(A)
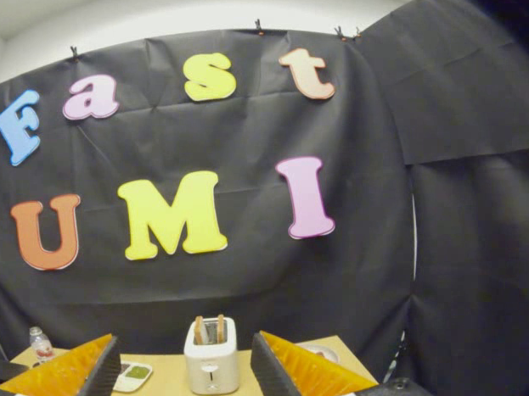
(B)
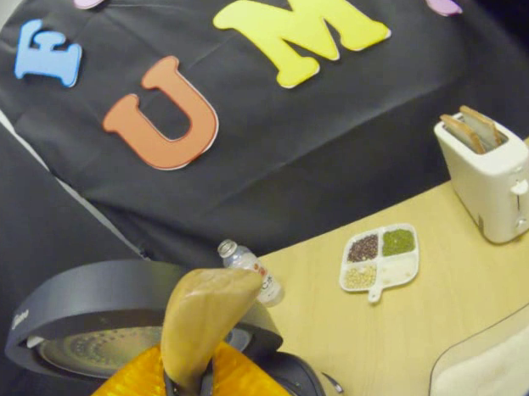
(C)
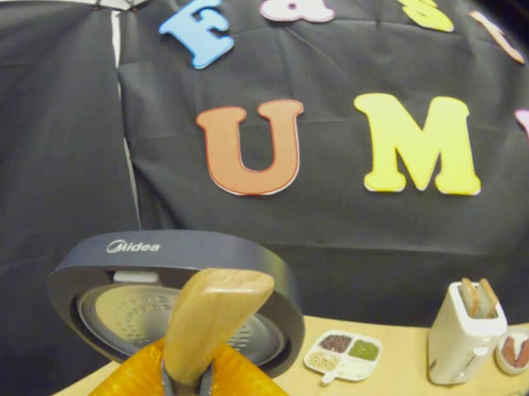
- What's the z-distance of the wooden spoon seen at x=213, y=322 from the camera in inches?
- 3.3 inches
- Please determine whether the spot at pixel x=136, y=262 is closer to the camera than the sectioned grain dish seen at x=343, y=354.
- yes
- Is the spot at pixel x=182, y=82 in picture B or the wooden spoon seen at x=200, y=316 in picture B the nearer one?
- the wooden spoon seen at x=200, y=316 in picture B
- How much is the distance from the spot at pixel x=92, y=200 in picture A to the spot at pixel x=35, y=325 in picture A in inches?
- 25.0 inches
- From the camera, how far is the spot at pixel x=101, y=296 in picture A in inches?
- 29.8 inches
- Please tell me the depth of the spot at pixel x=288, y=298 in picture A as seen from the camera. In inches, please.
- 34.9 inches
